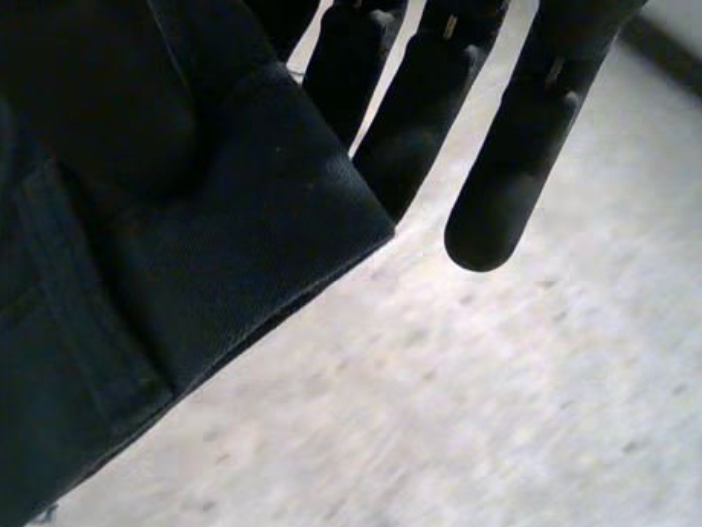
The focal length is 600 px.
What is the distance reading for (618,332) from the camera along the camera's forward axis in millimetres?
788

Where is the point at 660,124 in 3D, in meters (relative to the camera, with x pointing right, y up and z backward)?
(0.558, 0.253, -1.135)

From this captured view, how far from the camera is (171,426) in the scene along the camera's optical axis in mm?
514

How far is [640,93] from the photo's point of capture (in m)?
1.177

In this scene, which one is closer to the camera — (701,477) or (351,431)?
(351,431)

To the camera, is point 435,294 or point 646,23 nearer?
point 435,294

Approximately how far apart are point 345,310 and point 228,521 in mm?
248

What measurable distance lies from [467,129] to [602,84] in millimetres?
379

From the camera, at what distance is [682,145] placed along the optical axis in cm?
111.3

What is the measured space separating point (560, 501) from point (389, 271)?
11.56 inches

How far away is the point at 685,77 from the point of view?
1260 mm

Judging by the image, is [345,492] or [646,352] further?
[646,352]

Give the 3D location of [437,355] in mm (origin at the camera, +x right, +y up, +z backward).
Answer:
(92, -99, -663)

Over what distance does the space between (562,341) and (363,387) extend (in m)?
0.276

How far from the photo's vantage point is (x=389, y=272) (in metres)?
0.710

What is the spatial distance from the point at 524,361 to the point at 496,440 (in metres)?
0.113

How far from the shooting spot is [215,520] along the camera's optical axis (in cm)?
48.7

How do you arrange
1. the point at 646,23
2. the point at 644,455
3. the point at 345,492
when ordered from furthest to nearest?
the point at 646,23
the point at 644,455
the point at 345,492

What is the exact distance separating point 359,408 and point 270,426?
0.092 metres

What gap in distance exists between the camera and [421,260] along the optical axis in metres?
0.740

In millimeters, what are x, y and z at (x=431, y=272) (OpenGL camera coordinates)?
(95, -11, -733)

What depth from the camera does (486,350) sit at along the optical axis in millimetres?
692

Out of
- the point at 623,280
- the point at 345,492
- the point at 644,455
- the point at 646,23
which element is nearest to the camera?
the point at 345,492
